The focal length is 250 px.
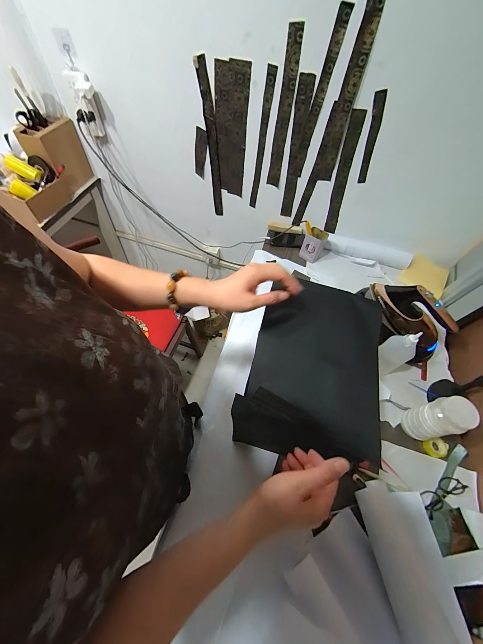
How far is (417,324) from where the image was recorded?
0.812 meters

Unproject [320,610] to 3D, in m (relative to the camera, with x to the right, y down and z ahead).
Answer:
(0.146, 0.528, 0.467)

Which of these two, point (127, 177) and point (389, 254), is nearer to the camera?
point (389, 254)

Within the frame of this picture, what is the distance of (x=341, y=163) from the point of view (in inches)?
33.83

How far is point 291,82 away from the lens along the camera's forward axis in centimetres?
73.3

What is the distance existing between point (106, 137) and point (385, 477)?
1.511 meters

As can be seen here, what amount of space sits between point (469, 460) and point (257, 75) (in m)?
1.263

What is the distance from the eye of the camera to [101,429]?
0.207 metres

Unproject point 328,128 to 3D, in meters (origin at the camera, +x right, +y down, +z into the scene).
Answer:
(0.274, -0.606, 0.798)

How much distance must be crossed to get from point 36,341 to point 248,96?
37.88 inches

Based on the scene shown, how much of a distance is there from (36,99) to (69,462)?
138.8 cm

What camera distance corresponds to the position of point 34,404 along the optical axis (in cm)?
16.6

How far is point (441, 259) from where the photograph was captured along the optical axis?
40.61 inches

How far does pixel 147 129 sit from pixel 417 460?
1416 millimetres

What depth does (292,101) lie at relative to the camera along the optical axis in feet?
2.519

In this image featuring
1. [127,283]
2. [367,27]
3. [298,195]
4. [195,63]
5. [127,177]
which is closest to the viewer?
[127,283]

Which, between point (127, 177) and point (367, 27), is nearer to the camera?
point (367, 27)

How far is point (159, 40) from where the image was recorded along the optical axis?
0.781m

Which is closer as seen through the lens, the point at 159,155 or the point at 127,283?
the point at 127,283

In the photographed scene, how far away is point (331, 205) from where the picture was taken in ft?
3.213

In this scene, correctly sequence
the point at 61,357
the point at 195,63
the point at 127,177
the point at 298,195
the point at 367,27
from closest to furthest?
the point at 61,357 → the point at 367,27 → the point at 195,63 → the point at 298,195 → the point at 127,177

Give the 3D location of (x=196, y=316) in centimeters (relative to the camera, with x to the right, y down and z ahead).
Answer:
(-23.8, -2.9, 134.5)

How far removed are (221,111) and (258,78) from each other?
147mm
